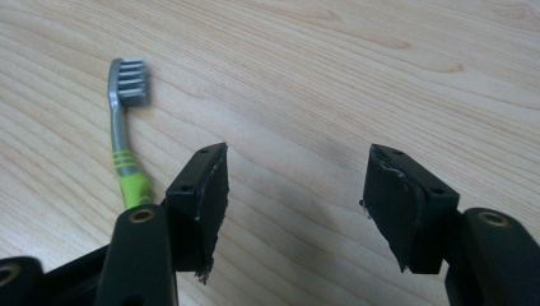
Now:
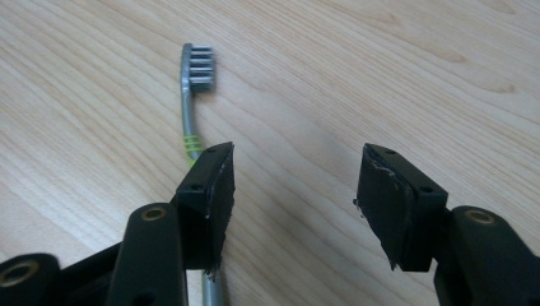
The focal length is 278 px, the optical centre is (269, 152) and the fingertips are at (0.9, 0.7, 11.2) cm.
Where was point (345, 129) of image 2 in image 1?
[293, 126]
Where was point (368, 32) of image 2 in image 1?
[308, 29]
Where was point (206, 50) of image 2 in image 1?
[138, 63]
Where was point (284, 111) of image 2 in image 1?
[226, 116]
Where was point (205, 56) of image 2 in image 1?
[136, 69]
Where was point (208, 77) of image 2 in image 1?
[138, 89]
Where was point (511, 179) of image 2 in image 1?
[475, 156]
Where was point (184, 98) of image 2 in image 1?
[113, 113]
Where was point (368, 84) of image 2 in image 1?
[313, 79]
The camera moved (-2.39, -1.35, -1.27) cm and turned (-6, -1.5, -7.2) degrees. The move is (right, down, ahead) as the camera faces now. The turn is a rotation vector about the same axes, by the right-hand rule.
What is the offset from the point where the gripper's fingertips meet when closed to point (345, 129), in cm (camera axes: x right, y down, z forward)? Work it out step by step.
In image 1: (293, 126)
Lens distortion: small
Without the rotation = (293, 126) rotated by (6, 1.5, 7.2) degrees = (306, 100)
Parallax in x = 306 - 345 = -39 px
Pixels from centre = 306 - 269 = 37 px
Depth = (focal length * move right - pixels from centre * move ahead) / parallax = (278 * (-2.39) - 37 * (-1.27)) / (-39) = (-664.42 - (-46.99)) / (-39) = -617.43 / (-39) = 15.8 cm
Right of the camera = (x - centre x) * depth / focal length = (345 - 269) * 15.8 / 278 = 4.3 cm
Down from the camera = (y - centre y) * depth / focal length = (129 - 152) * 15.8 / 278 = -1.3 cm
From the fingertips = (right, down, depth) - fingertips = (4.3, -1.3, 15.8) - (0.9, 0.7, 11.2) = (3.4, -2.0, 4.6) cm
Is that point where the fingertips would close? no
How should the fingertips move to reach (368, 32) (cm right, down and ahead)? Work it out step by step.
In image 1: (308, 29)
Lens distortion: small
Without the rotation = (308, 29) rotated by (6, 1.5, 7.2) degrees = (336, -1)
Parallax in y = -1 - 32 = -33 px
Pixels from centre = -1 - 152 = -153 px
Depth = (focal length * move down - pixels from centre * move ahead) / parallax = (278 * (-1.35) - (-153) * (-1.27)) / (-33) = (-375.3 - 194.31) / (-33) = -569.61 / (-33) = 17.3 cm
Right of the camera = (x - centre x) * depth / focal length = (368 - 269) * 17.3 / 278 = 6.2 cm
Down from the camera = (y - centre y) * depth / focal length = (32 - 152) * 17.3 / 278 = -7.5 cm
From the fingertips = (right, down, depth) - fingertips = (6.2, -7.5, 17.3) - (0.9, 0.7, 11.2) = (5.3, -8.2, 6.1) cm
Is that point where the fingertips would close? no
